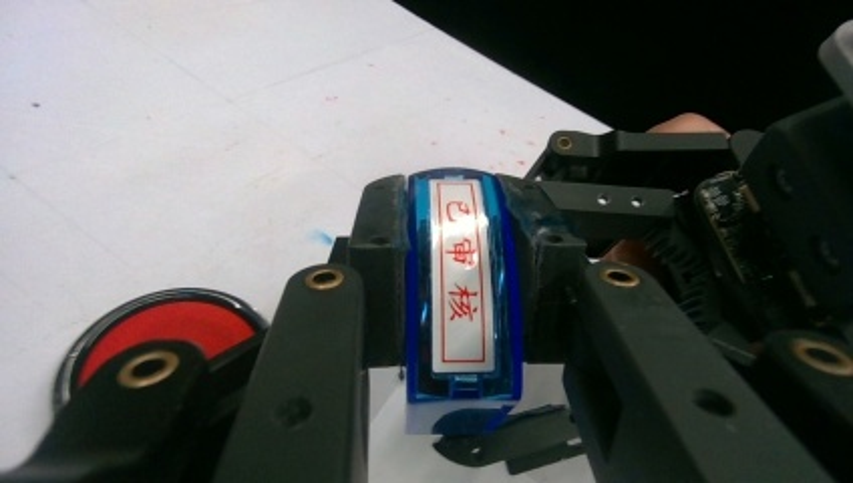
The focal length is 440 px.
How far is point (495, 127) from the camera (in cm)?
37.0
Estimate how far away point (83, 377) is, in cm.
14.1
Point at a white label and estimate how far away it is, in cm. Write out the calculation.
Position in the image: (463, 323)
Opposite edges: (431, 276), (489, 275)
Size in the image = √((489 − 431)² + (276 − 275)²) = 58 px
Actual size ≈ 1.2 cm
Distance from the camera = focal length × actual size / size in the image = 440 × 1.2 / 58 = 9.1 cm
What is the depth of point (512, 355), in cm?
8.7
